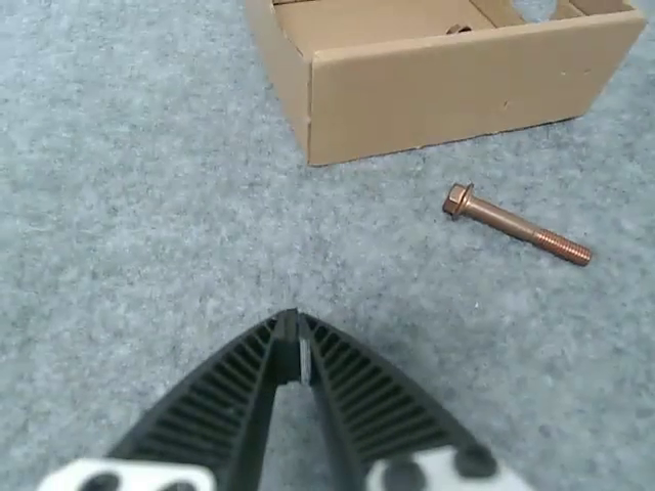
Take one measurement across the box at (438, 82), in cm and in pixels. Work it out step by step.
Physical span ≈ 20.1 cm
Endpoints: (271, 82), (606, 82)
Span in the image = 606 - 271 = 335 px
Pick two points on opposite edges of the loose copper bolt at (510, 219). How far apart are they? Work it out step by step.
Physical span ≈ 7.3 cm
Endpoints: (447, 195), (589, 249)
Span in the image = √((589 - 447)² + (249 - 195)²) = 152 px
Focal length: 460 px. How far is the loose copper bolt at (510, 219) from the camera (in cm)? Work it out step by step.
Depth = focal length × physical span / span in the image = 460 × 7.3 / 152 = 22.1 cm
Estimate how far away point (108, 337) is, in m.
0.194
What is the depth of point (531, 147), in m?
0.281
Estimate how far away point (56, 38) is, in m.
0.324
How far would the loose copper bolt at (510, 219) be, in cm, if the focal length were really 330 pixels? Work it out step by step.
Depth = focal length × physical span / span in the image = 330 × 7.3 / 152 = 15.8 cm
